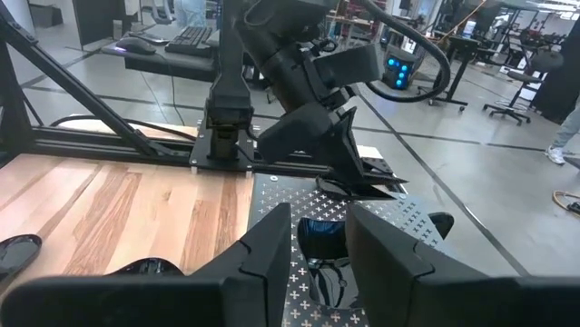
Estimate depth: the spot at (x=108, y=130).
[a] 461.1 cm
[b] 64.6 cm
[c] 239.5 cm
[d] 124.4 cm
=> b
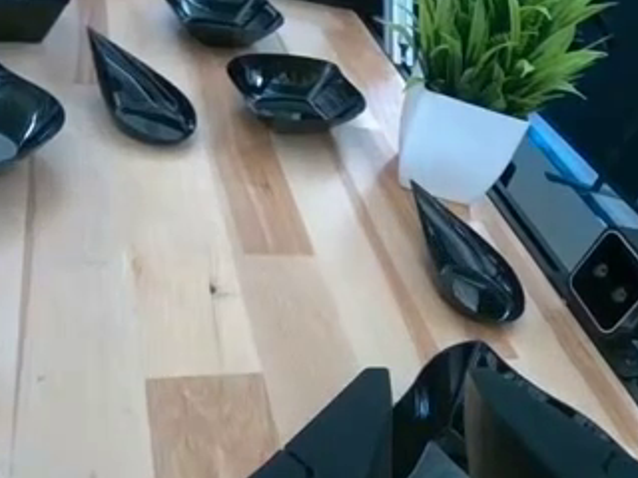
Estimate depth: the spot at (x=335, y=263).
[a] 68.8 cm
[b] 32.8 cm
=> b
